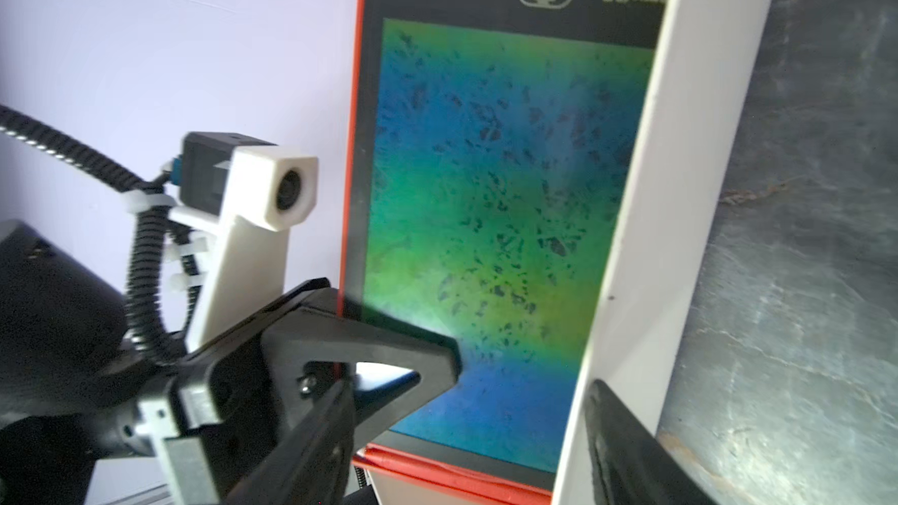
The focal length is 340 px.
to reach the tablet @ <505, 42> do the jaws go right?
Yes
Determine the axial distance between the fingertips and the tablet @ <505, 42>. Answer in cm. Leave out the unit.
6.7
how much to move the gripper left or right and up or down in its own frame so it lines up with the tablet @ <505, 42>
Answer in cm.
right: 1.3; up: 8.2
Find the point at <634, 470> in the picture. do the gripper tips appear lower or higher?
Higher
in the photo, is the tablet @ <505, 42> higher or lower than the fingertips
Higher
